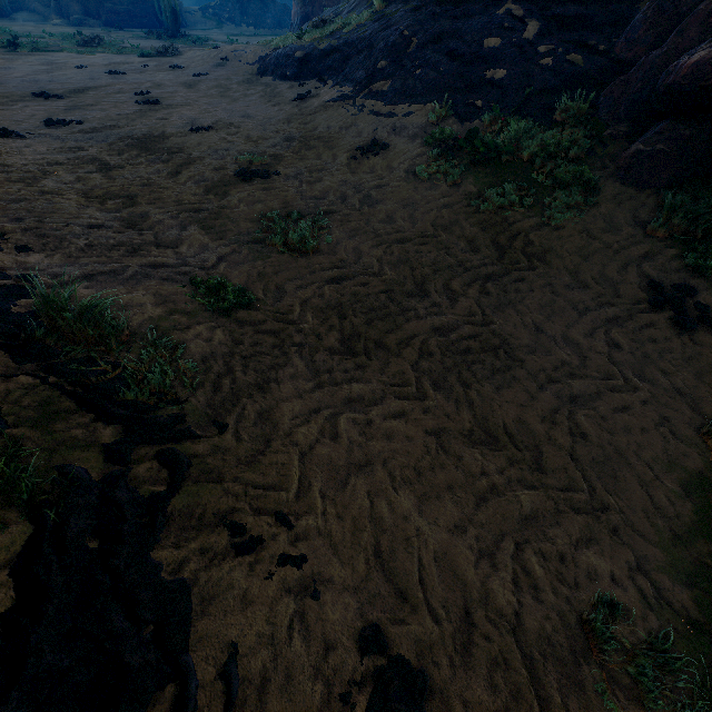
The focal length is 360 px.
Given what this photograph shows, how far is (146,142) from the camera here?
779cm

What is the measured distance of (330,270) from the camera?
14.3ft

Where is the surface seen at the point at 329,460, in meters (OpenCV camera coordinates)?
(-0.17, 0.66, 2.27)

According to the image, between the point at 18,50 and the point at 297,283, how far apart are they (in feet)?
82.2

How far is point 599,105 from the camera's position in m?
6.52

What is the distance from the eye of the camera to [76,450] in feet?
5.76

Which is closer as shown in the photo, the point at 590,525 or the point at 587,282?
the point at 590,525

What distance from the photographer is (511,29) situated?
8180 millimetres

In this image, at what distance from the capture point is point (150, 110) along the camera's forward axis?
10.1 meters

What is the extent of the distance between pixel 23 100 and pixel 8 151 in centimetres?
606

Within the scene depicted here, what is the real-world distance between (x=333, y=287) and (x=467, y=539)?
293cm

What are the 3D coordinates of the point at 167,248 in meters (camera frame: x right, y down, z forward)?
(-2.31, -1.31, 4.36)

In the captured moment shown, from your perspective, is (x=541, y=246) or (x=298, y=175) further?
(x=298, y=175)

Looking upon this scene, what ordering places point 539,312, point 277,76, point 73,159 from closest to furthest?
point 539,312 < point 73,159 < point 277,76

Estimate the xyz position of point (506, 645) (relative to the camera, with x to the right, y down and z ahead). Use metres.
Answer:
(0.69, 1.32, 1.62)

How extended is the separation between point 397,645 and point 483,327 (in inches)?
115

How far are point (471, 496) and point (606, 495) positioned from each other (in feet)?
3.26

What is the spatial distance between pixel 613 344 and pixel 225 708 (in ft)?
13.7

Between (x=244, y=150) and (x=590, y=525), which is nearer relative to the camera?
(x=590, y=525)

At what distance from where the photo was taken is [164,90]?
12.3 m

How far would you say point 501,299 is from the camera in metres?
4.16

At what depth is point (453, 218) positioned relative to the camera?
553cm

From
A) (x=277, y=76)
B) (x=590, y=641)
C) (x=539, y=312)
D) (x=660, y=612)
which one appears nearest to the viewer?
(x=590, y=641)
